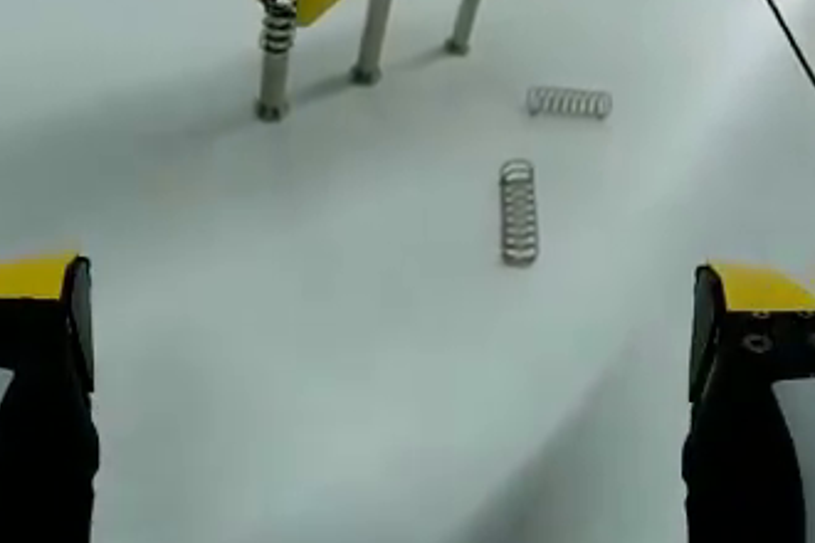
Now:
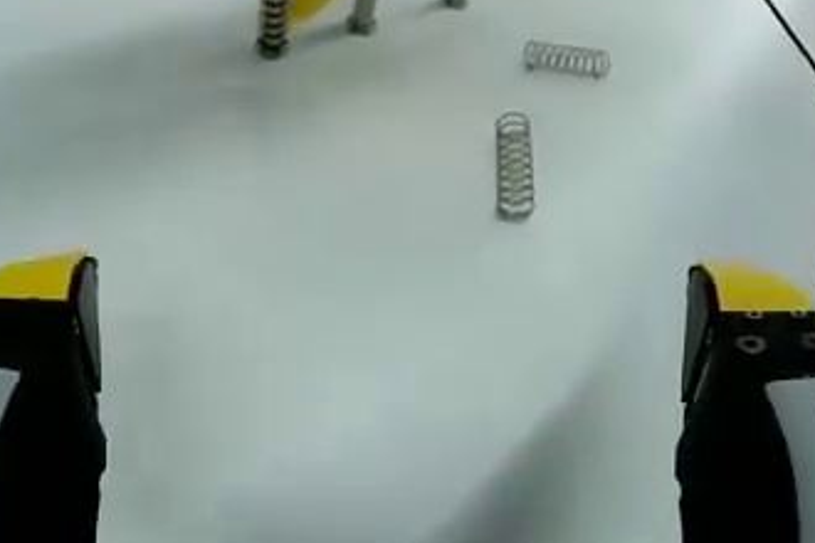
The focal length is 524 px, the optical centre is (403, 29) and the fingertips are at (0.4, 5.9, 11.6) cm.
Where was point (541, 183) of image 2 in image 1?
[544, 228]
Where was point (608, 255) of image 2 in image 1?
[610, 293]
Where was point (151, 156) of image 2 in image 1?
[156, 209]
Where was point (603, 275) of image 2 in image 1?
[605, 312]
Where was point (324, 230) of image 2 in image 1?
[329, 281]
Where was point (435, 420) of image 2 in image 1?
[438, 452]
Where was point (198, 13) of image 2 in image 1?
[201, 68]
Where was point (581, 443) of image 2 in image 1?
[582, 464]
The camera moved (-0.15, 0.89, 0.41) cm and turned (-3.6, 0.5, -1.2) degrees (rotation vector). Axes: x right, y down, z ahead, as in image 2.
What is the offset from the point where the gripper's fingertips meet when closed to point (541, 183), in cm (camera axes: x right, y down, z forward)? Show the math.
Match in image 1: (544, 228)
Lens distortion: too large to triangulate
Depth by eye ≈ 21.8 cm
Right of the camera ≈ 6.1 cm
Down from the camera ≈ 6.8 cm
Offset = (right, down, depth) - fingertips = (6.1, 6.8, 21.8) - (0.4, 5.9, 11.6) = (5.7, 0.9, 10.2) cm
Between the fingers? no
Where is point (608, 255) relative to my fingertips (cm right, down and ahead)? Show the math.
Match in image 1: (610, 293)
Lens distortion: too large to triangulate
Depth by eye ≈ 18.9 cm
Right of the camera ≈ 8.4 cm
Down from the camera ≈ 9.3 cm
Offset = (right, down, depth) - fingertips = (8.4, 9.3, 18.9) - (0.4, 5.9, 11.6) = (8.0, 3.4, 7.3) cm
Between the fingers? no
